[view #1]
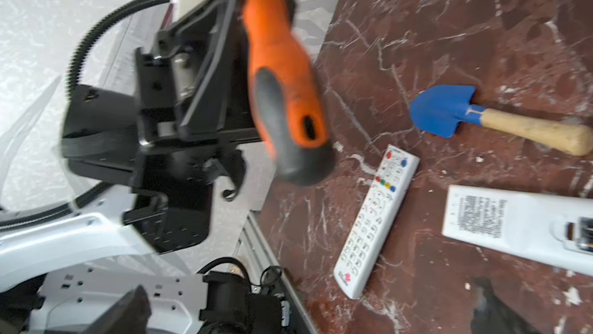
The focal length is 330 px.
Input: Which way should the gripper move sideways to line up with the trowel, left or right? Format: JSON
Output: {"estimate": "right"}
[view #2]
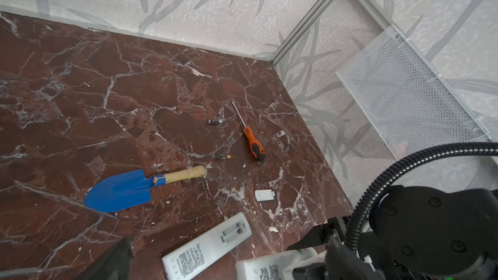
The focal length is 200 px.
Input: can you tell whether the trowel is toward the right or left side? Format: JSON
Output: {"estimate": "left"}
